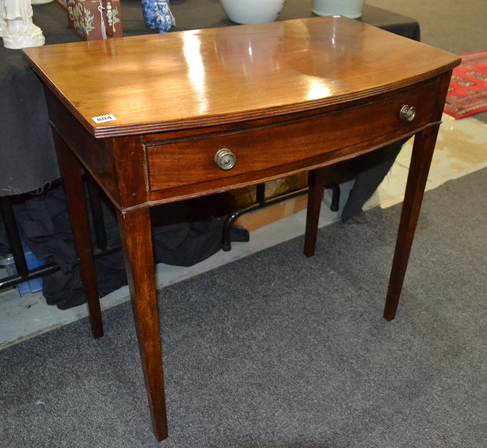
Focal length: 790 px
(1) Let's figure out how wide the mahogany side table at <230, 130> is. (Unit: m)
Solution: 0.836 metres
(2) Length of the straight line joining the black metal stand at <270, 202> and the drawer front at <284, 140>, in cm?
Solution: 104.3 centimetres
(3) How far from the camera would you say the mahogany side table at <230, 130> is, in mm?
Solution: 1501 millimetres
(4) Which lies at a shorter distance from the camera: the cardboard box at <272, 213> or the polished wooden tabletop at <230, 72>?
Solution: the polished wooden tabletop
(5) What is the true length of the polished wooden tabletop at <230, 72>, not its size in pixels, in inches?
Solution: 32.9 inches
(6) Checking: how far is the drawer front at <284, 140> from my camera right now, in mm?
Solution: 1575 millimetres
